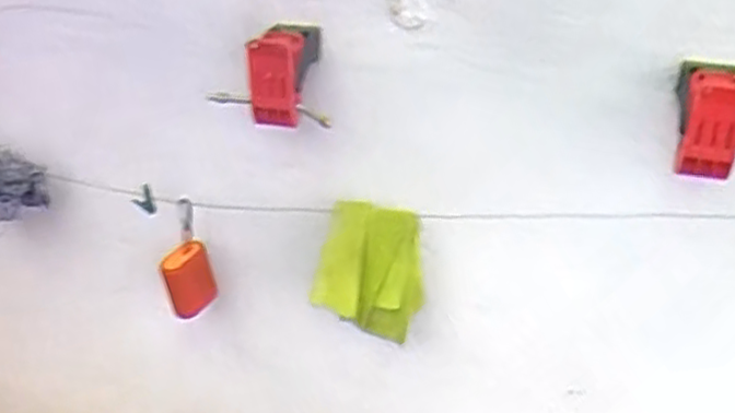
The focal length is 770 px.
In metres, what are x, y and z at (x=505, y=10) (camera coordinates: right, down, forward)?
(0.221, -0.314, 1.238)

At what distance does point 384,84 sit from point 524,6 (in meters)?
0.256

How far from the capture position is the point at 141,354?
1.469 meters

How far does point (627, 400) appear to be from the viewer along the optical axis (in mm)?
1339

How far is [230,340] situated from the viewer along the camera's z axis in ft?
4.552

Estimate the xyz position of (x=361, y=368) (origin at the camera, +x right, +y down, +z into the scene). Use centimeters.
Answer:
(-1.1, 29.4, 140.1)

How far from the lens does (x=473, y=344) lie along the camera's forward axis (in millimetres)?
1348

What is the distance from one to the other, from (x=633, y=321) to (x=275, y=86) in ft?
2.278

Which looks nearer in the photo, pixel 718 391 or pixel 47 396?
pixel 718 391

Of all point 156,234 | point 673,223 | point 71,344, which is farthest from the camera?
point 71,344

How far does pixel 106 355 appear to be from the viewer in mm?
1490

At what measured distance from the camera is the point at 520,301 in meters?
1.284

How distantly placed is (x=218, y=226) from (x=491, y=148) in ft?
1.598

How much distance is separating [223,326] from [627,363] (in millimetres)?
694

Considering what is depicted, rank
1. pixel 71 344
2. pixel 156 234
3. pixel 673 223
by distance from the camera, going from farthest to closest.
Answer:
pixel 71 344 > pixel 156 234 > pixel 673 223

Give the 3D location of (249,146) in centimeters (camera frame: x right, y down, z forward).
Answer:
(-18.8, -9.5, 122.5)

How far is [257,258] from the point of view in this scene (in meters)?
1.303

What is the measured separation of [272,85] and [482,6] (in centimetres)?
36.1

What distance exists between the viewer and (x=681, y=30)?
1.177 metres

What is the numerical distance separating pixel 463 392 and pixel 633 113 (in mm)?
565

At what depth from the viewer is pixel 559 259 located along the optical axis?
1225mm

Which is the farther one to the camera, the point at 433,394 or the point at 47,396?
the point at 47,396

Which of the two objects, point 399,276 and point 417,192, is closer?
point 399,276
